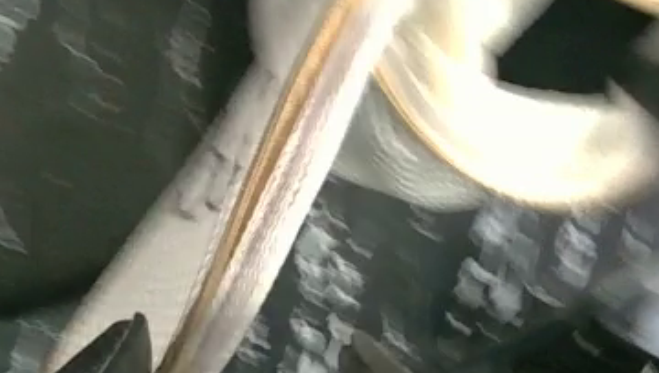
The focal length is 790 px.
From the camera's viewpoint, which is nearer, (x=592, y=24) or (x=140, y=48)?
(x=140, y=48)

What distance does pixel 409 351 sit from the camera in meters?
0.446

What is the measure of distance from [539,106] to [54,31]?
17.0 cm

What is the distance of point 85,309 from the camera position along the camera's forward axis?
278 mm

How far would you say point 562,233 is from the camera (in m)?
0.534

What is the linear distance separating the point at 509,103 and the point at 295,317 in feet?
0.474

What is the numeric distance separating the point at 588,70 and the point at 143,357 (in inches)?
9.01

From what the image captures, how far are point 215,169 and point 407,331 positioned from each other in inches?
7.51

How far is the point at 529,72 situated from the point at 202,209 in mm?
126

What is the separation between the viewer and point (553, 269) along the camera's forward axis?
0.542 metres

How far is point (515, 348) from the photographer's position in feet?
1.787

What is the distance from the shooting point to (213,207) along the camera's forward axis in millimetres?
288

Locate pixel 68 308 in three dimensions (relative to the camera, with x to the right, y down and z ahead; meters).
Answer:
(-0.093, 0.043, 0.272)

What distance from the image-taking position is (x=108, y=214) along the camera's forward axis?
0.273 m

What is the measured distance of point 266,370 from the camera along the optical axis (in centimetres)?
36.4

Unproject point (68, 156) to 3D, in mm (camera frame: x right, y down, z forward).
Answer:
(-86, -10, 254)

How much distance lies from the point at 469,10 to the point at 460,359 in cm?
29.4

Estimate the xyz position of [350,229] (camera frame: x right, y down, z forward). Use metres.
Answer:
(0.009, 0.021, 0.374)

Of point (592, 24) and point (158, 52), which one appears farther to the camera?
point (592, 24)

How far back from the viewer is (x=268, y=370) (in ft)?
1.199
